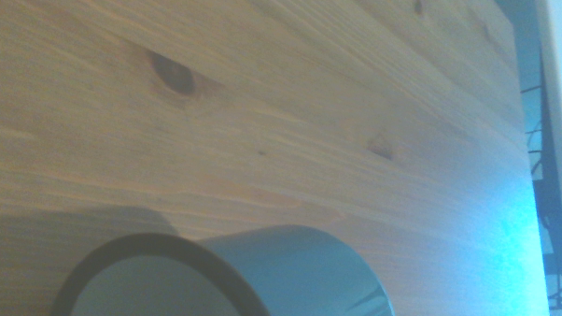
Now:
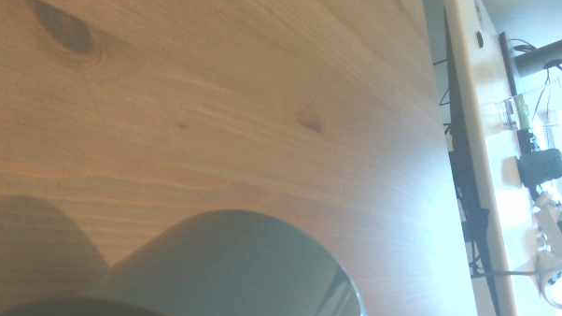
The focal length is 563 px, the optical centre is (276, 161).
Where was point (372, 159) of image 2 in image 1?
[444, 186]
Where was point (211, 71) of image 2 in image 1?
[290, 105]
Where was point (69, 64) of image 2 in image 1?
[174, 102]
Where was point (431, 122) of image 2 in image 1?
[514, 151]
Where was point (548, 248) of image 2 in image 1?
out of view
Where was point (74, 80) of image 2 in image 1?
[177, 116]
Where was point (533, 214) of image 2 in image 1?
out of view
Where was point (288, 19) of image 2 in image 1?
[366, 55]
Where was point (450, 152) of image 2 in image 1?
[536, 181]
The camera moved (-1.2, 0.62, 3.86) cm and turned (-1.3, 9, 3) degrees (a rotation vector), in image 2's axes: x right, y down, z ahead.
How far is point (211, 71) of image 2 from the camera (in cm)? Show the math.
Same point in image 1: (290, 105)
Lens distortion: small
Corrected for the turn = (290, 105) rotated by (1.3, -9, -3) degrees = (198, 93)
Disparity in y = 93 - 71 = 22 px
Pixels from centre = 93 - 161 = -68 px
Depth = (focal length · move down - pixels from centre · move ahead) / disparity = (563 · 0.62 - (-68) · 3.86) / 22 = (349.06 - (-262.48)) / 22 = 611.54 / 22 = 27.8 cm
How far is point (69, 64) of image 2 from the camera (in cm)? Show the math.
Same point in image 1: (174, 102)
Lens distortion: small
Corrected for the turn = (174, 102) rotated by (1.3, -9, -3) degrees = (75, 94)
Disparity in y = 94 - 64 = 30 px
Pixels from centre = 94 - 161 = -67 px
Depth = (focal length · move down - pixels from centre · move ahead) / disparity = (563 · 0.62 - (-67) · 3.86) / 30 = (349.06 - (-258.62)) / 30 = 607.68 / 30 = 20.3 cm
